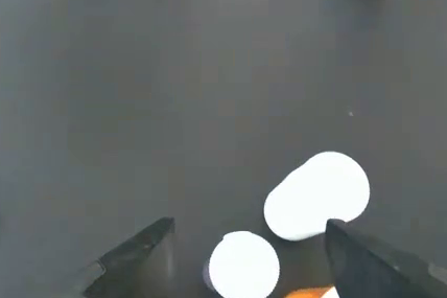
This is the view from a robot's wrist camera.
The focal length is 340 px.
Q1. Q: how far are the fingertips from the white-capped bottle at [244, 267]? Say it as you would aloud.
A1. Twenty-six millimetres

